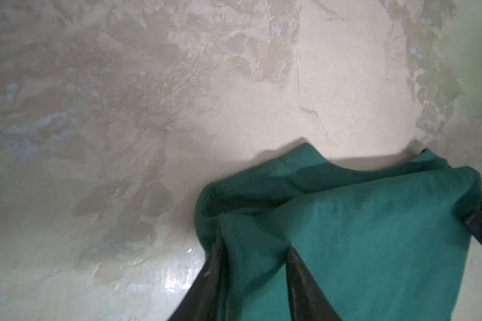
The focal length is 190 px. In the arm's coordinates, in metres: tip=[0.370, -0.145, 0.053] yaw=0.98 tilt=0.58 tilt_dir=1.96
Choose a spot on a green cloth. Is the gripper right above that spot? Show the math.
Green cloth: pixel (373, 228)
Where the gripper would land: (233, 228)
Offset right in the picture ≈ 0.113 m
Offset up in the picture ≈ -0.009 m
Picture right, in the arm's axes = (cos(yaw), sin(yaw)) = (cos(0.98), sin(0.98)) = (0.557, 0.830)
Picture up, in the arm's axes = (-sin(yaw), cos(yaw)) = (-0.830, 0.557)
Move = offset right · picture right + offset up · picture up = 0.113 · (0.557, 0.830) + (-0.009) · (-0.830, 0.557) = (0.070, 0.089) m
New position = tip + move = (0.370, -0.145) + (0.070, 0.089) = (0.440, -0.056) m
Distance to move = √(0.070² + 0.089²) = 0.113 m
Lined up (within 0.02 m)? 0.113 ≥ 0.02, so no
